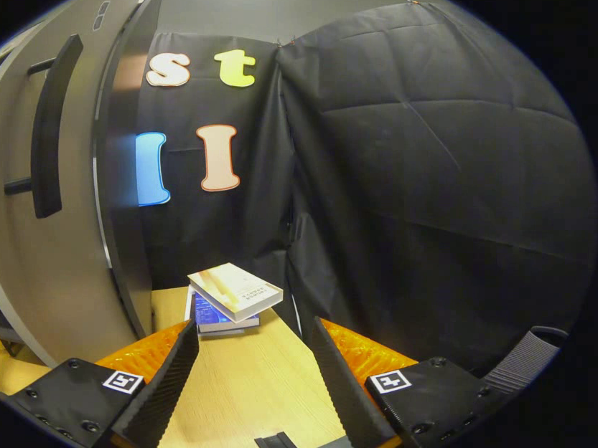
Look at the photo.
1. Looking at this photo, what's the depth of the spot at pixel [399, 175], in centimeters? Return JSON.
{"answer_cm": 56.1}
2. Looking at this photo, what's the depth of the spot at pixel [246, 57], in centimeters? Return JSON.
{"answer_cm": 76.9}
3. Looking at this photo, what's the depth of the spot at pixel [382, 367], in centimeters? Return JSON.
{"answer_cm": 8.1}
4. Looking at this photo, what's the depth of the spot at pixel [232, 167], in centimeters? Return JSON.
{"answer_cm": 82.2}
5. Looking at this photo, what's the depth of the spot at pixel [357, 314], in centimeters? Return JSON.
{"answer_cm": 75.4}
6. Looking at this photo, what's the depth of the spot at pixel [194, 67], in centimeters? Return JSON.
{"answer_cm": 65.3}
